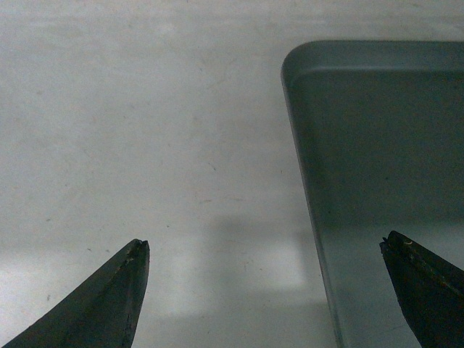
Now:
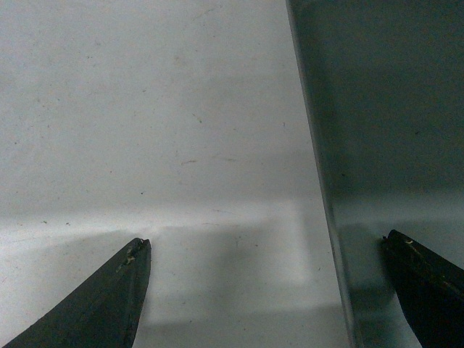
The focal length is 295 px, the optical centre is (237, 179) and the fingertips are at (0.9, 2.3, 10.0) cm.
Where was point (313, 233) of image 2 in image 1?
[309, 265]
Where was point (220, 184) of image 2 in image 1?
[231, 221]
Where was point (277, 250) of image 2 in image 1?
[278, 273]
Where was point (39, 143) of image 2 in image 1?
[85, 186]
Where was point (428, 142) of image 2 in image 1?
[397, 185]
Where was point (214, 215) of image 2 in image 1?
[226, 244]
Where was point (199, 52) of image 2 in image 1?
[213, 114]
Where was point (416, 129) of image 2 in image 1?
[386, 175]
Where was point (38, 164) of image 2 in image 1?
[84, 202]
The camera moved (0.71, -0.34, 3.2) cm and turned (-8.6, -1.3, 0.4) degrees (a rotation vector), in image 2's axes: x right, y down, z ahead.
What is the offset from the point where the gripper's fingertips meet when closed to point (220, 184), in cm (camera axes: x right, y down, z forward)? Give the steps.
Same point in image 1: (231, 221)
Lens distortion: small
Without the rotation = (231, 221) rotated by (8.6, 1.3, -0.4) degrees = (238, 176)
Shift in x = 238 - 220 = 18 px
Pixels from centre = 238 - 237 = 1 px
Depth = (focal length × move right - pixels from centre × move ahead) / shift = (295 × 0.71 - 1 × 3.2) / 18 = (209.45 - 3.2) / 18 = 206.25 / 18 = 11.5 cm
Right of the camera = (x - centre x) × depth / focal length = (220 - 237) × 11.5 / 295 = -0.7 cm
Down from the camera = (y - centre y) × depth / focal length = (184 - 179) × 11.5 / 295 = 0.2 cm
Offset = (right, down, depth) - fingertips = (-0.7, 0.2, 11.5) - (0.9, 2.3, 10.0) = (-1.6, -2.1, 1.5) cm
Is that point where the fingertips would close? no
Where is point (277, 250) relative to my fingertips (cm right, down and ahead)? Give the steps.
Same point in image 1: (278, 273)
Lens distortion: small
Without the rotation = (278, 273) rotated by (8.6, 1.3, -0.4) degrees = (284, 226)
Shift in y = 226 - 250 = -24 px
Pixels from centre = 226 - 179 = 47 px
Depth = (focal length × move down - pixels from centre × move ahead) / shift = (295 × (-0.34) - 47 × 3.2) / (-24) = (-100.3 - 150.4) / (-24) = -250.7 / (-24) = 10.4 cm
Right of the camera = (x - centre x) × depth / focal length = (277 - 237) × 10.4 / 295 = 1.4 cm
Down from the camera = (y - centre y) × depth / focal length = (250 - 179) × 10.4 / 295 = 2.5 cm
Offset = (right, down, depth) - fingertips = (1.4, 2.5, 10.4) - (0.9, 2.3, 10.0) = (0.5, 0.2, 0.4) cm
Is that point where the fingertips would close? yes
